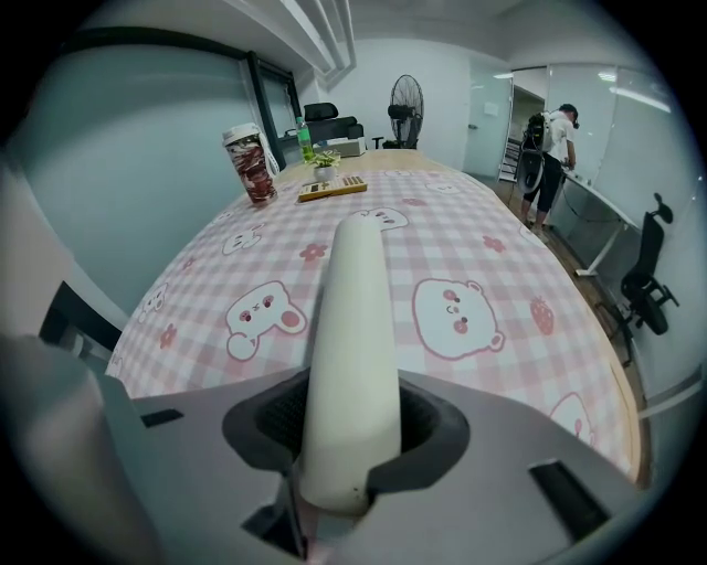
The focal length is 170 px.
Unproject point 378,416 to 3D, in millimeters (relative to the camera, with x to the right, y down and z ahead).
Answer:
(13, 62, 66)

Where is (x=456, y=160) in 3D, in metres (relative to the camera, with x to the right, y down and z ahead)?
(1.957, -2.293, 2.376)

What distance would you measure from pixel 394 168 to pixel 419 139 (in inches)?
116.44

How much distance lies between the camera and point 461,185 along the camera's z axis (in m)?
0.333

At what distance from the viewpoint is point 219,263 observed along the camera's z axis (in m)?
0.227

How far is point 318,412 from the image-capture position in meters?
0.070

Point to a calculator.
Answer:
[331, 191]

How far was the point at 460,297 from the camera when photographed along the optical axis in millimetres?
139

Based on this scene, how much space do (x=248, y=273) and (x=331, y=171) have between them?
342mm

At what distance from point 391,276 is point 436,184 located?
33.0 cm

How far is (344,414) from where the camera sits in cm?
6.6

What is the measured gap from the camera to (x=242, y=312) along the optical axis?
0.514 ft

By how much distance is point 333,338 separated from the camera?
0.090 metres

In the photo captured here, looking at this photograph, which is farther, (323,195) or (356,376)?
(323,195)

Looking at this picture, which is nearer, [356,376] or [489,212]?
[356,376]

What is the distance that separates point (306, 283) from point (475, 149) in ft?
12.608

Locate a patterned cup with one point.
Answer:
[252, 164]

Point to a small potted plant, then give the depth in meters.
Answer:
(325, 160), 0.359 meters

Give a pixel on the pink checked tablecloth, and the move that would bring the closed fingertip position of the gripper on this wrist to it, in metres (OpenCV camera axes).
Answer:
(487, 287), offset (0.145, -0.050, 0.035)

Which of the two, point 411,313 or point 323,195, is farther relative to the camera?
point 323,195

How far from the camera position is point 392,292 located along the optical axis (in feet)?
0.501
